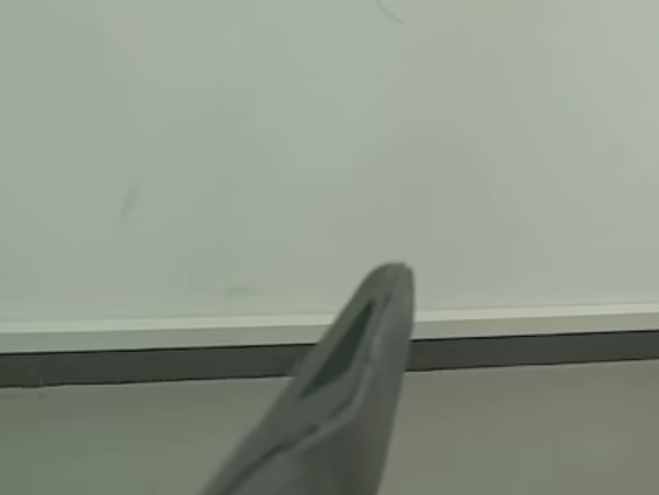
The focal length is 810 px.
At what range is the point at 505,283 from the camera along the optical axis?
745 mm

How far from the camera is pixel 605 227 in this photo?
0.71 meters

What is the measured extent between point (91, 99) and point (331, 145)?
17.4 centimetres

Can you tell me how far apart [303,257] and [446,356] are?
0.18 m

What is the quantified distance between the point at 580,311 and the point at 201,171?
1.198ft

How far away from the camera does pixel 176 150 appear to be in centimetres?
67.8

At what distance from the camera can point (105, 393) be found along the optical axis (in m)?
0.80

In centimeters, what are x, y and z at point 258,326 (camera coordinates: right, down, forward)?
(-5.9, 7.0, 77.4)

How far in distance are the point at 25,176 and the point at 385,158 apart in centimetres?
26.9

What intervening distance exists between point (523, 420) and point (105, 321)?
0.37 m

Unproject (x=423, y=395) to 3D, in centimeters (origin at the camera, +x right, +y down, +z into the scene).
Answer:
(8.7, 14.0, 77.5)

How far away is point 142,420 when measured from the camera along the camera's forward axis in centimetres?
77.7

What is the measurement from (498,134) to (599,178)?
0.334 feet

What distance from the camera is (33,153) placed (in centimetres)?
68.3

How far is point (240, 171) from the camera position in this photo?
2.257 feet

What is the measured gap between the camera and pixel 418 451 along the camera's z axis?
720 millimetres

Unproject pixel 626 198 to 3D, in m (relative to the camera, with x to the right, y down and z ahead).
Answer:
(0.260, -0.043, 0.688)

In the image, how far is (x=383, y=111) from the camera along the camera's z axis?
65.3cm
